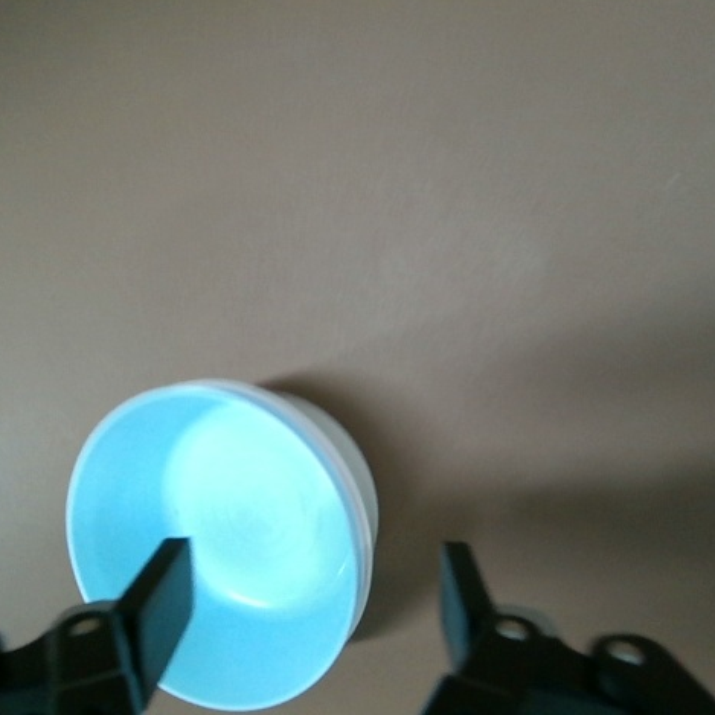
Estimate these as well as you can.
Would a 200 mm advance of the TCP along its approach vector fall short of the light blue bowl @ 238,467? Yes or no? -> no
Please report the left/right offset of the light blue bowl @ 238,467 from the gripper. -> 0.041 m to the left
